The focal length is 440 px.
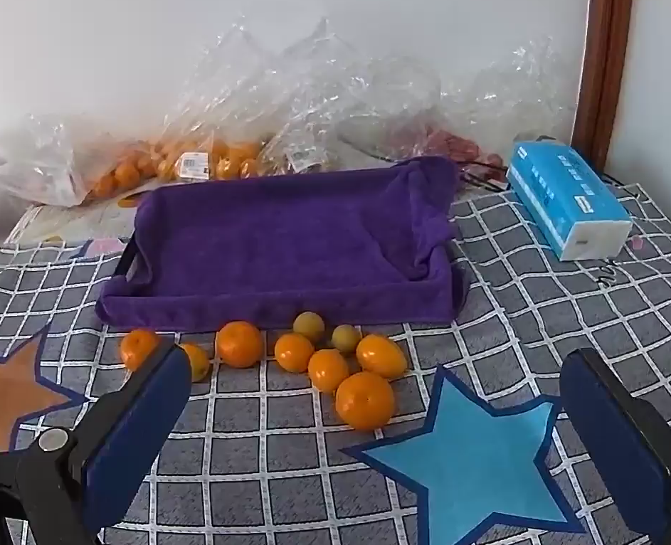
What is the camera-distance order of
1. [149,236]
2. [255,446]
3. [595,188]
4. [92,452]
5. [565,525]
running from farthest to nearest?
[149,236], [595,188], [255,446], [565,525], [92,452]

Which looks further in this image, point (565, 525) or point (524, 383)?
point (524, 383)

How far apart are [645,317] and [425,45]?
0.486m

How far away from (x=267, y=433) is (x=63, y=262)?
0.361m

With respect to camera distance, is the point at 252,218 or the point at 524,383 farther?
the point at 252,218

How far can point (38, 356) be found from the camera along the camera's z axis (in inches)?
14.48

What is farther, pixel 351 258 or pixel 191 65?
pixel 191 65

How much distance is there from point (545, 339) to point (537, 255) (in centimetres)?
10.6

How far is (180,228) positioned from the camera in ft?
1.678

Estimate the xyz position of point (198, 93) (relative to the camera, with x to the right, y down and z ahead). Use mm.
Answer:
(-197, -243, 555)

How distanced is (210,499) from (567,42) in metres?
0.768

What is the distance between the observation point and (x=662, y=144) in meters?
0.488

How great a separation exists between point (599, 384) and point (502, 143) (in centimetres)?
56.8

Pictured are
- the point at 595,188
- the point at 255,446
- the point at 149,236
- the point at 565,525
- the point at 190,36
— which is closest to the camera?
the point at 565,525

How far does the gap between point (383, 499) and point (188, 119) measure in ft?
1.766

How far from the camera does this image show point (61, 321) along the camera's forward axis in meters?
0.408

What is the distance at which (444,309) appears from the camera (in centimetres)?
37.6

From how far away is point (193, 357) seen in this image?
346mm

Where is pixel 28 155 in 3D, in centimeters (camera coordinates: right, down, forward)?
(-40.8, -13.7, 45.7)

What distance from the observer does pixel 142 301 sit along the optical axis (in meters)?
0.380

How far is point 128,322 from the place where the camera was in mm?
392

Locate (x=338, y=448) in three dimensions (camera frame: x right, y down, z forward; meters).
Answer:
(0.000, 0.128, 0.300)

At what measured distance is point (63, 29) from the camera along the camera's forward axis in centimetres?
52.7
